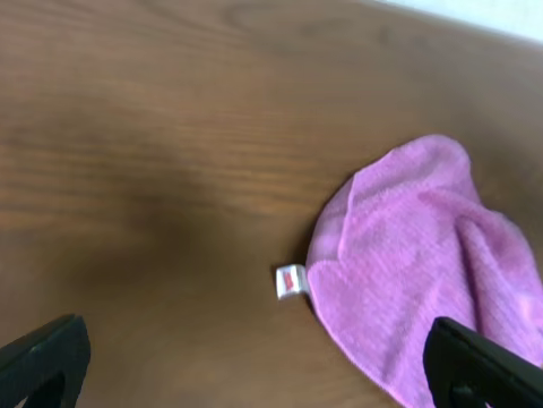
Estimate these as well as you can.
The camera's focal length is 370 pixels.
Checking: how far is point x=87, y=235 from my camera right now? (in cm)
That's 23.6 cm.

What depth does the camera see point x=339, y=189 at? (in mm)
I'd estimate 355 mm.

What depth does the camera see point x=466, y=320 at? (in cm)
Estimated at 34.6 cm.

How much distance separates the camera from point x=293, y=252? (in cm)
Estimated at 30.1 cm.

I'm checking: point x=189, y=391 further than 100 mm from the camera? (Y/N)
Y

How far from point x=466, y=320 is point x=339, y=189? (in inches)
It's about 6.6 in.

